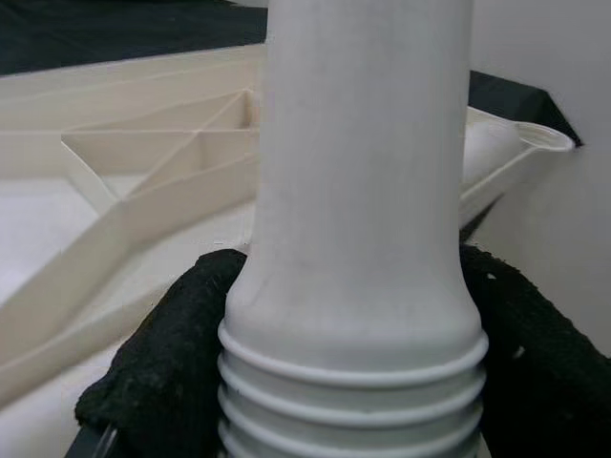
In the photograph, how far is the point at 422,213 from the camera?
0.060m

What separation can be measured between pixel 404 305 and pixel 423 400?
0.014m

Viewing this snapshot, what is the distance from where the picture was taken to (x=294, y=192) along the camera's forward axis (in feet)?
0.202

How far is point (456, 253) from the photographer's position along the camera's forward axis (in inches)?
2.62

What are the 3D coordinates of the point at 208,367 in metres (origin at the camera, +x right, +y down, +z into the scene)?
(-0.017, 0.023, 0.065)

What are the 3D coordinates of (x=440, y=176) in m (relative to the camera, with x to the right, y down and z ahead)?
(0.021, -0.009, 0.061)

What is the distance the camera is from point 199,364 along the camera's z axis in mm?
62

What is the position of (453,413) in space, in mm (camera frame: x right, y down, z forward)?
(22, 28, 60)

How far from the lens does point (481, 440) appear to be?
6.9 cm

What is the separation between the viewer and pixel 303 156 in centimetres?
6.0

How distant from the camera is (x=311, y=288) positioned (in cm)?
6.0

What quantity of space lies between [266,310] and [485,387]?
0.136ft

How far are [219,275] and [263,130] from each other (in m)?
0.029

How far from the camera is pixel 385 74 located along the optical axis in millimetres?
57

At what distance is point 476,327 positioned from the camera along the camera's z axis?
6.5 centimetres

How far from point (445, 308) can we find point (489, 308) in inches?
0.53

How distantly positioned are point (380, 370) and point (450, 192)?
0.030 meters
